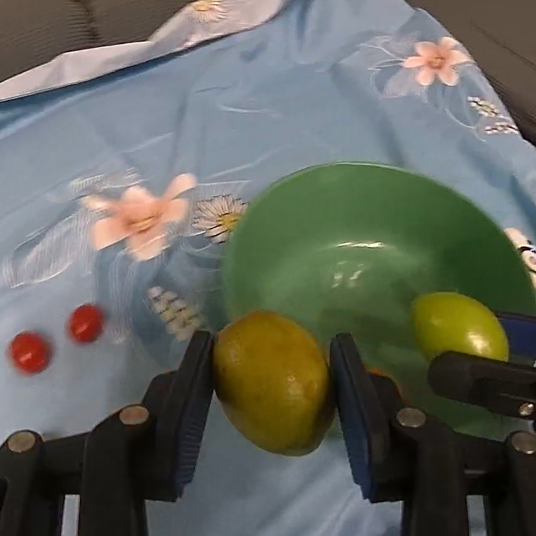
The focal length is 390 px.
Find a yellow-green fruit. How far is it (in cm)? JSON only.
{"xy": [271, 373], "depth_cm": 9.7}
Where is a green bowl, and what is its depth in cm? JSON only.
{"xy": [337, 247], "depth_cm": 31.0}
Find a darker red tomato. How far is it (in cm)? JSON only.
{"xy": [85, 327], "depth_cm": 23.8}
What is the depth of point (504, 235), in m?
0.24
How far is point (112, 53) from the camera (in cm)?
45.2
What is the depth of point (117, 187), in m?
0.33
